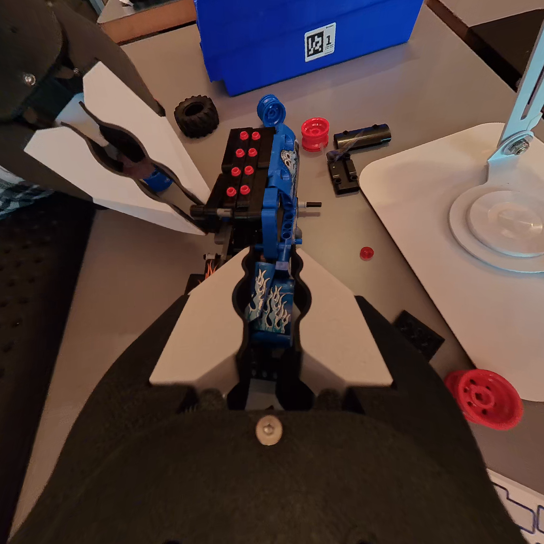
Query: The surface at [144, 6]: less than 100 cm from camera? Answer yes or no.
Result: Yes.
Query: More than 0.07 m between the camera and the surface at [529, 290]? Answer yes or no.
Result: Yes.
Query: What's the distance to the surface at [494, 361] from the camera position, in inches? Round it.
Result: 6 in.
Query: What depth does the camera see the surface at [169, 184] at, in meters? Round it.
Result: 0.28 m.
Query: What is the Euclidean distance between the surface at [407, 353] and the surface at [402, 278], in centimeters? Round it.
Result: 14 cm.
